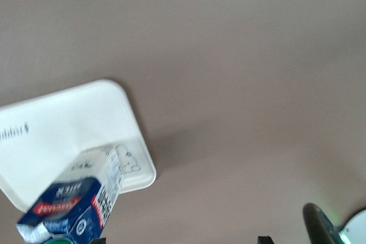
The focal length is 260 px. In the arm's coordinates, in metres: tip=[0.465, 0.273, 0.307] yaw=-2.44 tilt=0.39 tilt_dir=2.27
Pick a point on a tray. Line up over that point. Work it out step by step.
Tray: pixel (58, 133)
Spot straight below the gripper: (190, 95)
Gap right in the picture ~ -0.234 m
Gap up in the picture ~ -0.062 m
Picture right, in the arm's axes = (cos(yaw), sin(yaw)) = (cos(-2.44), sin(-2.44)) = (-0.764, -0.645)
Picture up, in the arm's axes = (-sin(yaw), cos(yaw)) = (0.645, -0.764)
Move = gap right * picture right + gap up * picture up = -0.234 * (-0.764, -0.645) + (-0.062) * (0.645, -0.764) = (0.139, 0.198) m
Target = tip + move = (0.465, 0.273) + (0.139, 0.198) = (0.604, 0.471) m
Length of the move = sqrt(0.139**2 + 0.198**2) = 0.242 m
Lined up already (within 0.02 m)? 0.242 >= 0.02, so no
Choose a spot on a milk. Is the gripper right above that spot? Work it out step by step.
Milk: pixel (75, 209)
Spot straight below the gripper: (190, 95)
Gap right in the picture ~ -0.137 m
Gap up in the picture ~ -0.080 m
Picture right, in the arm's axes = (cos(yaw), sin(yaw)) = (cos(-2.44), sin(-2.44)) = (-0.764, -0.645)
Picture up, in the arm's axes = (-sin(yaw), cos(yaw)) = (0.645, -0.764)
Move = gap right * picture right + gap up * picture up = -0.137 * (-0.764, -0.645) + (-0.080) * (0.645, -0.764) = (0.053, 0.149) m
Target = tip + move = (0.465, 0.273) + (0.053, 0.149) = (0.518, 0.422) m
Length of the move = sqrt(0.053**2 + 0.149**2) = 0.158 m
Lined up (within 0.02 m)? 0.158 >= 0.02, so no
